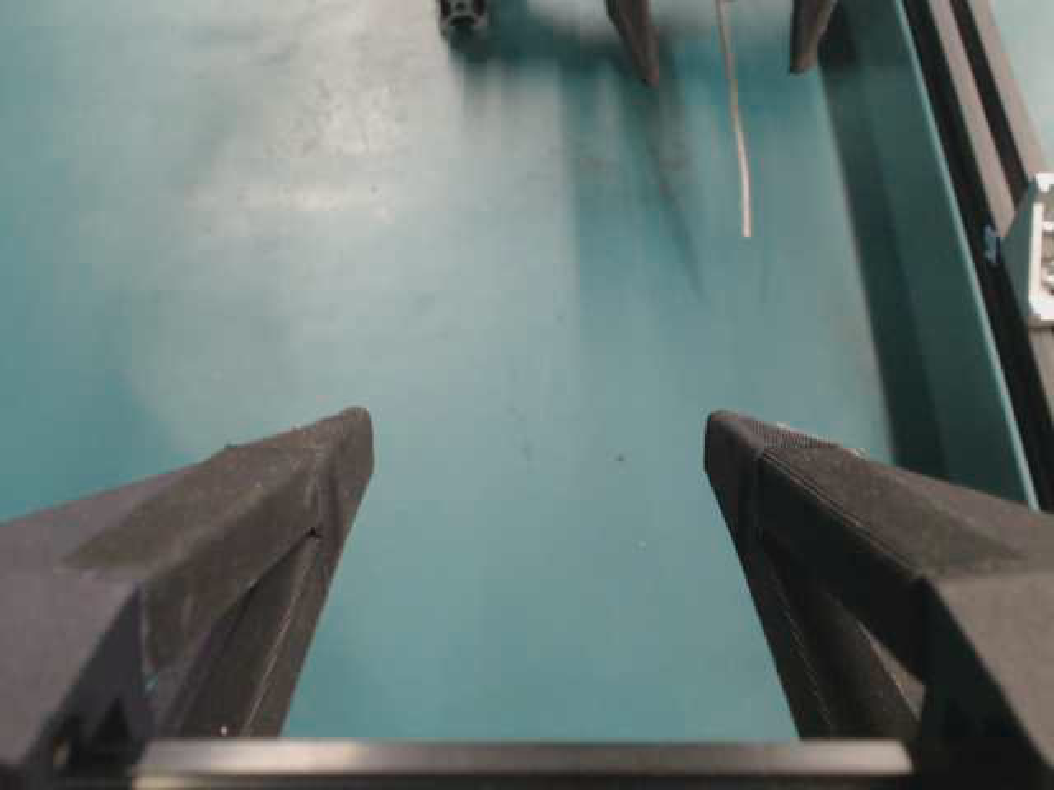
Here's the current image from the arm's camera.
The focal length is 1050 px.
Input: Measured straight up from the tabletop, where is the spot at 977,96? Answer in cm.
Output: 3.3 centimeters.
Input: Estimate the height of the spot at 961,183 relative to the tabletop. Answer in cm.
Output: 2.1 centimeters.
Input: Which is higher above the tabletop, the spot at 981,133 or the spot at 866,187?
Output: The spot at 981,133.
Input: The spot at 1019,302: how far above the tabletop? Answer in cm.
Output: 3.7 centimeters.
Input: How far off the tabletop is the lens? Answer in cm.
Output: 25.5 centimeters.
